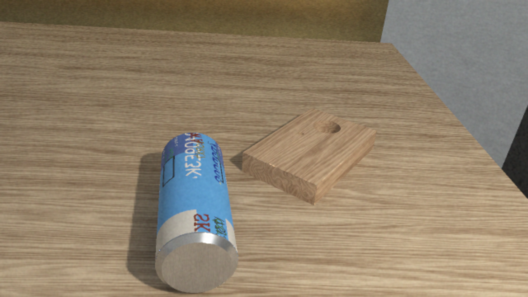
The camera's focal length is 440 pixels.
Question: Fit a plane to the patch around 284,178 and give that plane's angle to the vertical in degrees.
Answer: around 0°

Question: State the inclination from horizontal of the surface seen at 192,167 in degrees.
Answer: around 2°

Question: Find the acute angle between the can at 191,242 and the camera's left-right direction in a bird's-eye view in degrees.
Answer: around 81°

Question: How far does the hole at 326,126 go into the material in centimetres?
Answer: around 1.3 centimeters

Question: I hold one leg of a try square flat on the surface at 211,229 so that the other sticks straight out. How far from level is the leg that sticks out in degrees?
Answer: around 70°

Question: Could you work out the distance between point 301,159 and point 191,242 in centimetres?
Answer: around 16.7 centimeters

